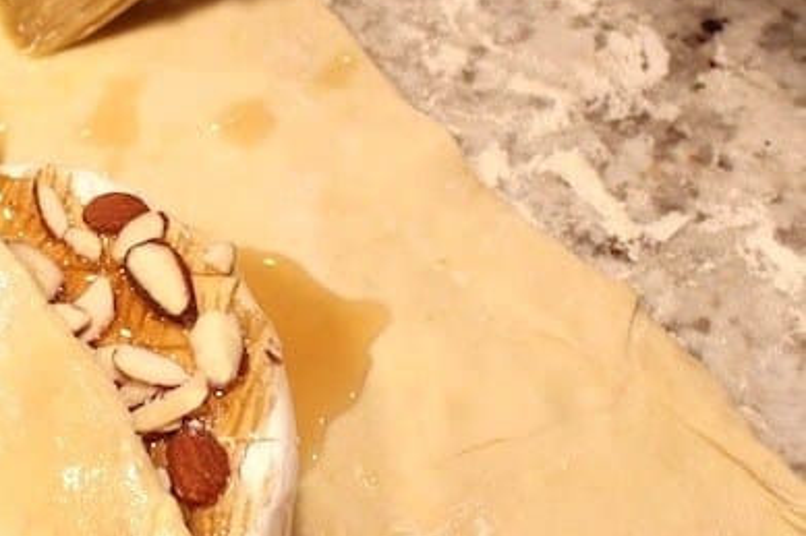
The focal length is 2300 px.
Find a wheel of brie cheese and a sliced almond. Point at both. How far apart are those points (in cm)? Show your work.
Wheel of brie cheese: at (204, 466), depth ~ 39.2 cm
Sliced almond: at (162, 280), depth ~ 41.3 cm
Gap in the image plane ~ 3.2 cm
Depth gap = 41.3 - 39.2 = 2.1 cm
Total distance = sqrt(gap in the image plane**2 + depth gap**2) = sqrt(3.2**2 + 2.1**2) = 3.8 cm
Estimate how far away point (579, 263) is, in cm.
45.8
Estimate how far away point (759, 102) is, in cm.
48.4
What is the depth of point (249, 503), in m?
0.39
